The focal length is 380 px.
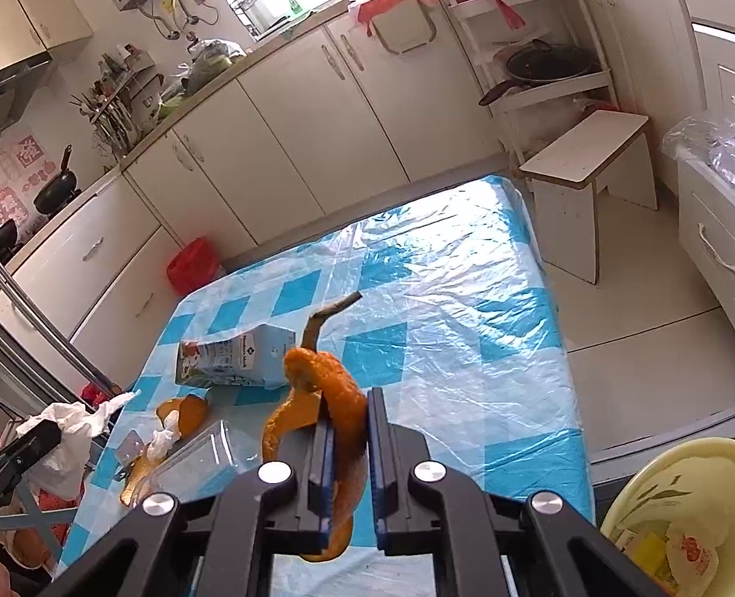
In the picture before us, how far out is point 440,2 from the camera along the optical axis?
809 millimetres

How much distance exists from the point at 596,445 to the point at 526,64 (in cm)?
97.6

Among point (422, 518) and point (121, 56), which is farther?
point (121, 56)

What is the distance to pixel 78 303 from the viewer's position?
1.107 meters

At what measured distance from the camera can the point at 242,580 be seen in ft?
0.143

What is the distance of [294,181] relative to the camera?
1.396m

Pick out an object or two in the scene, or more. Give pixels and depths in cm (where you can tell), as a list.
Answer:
- orange peel (325,395): 10.0 cm
- pale yellow bin (705,535)
- white stool (584,157): 63.3 cm

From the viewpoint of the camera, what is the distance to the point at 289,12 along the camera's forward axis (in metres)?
1.367

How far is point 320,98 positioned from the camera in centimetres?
115.4

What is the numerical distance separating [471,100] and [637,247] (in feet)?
2.305

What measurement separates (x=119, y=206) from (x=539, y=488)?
1.763m

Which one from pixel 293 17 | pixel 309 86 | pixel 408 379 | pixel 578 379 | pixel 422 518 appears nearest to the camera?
pixel 422 518

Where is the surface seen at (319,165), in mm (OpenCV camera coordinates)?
(-178, -500, 1338)

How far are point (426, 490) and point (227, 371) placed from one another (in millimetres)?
254

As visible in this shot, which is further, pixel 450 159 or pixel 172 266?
pixel 172 266

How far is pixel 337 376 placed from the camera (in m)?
0.104

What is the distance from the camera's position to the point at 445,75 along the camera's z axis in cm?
103.4

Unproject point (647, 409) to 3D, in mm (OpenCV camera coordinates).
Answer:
(484, 185, 490)
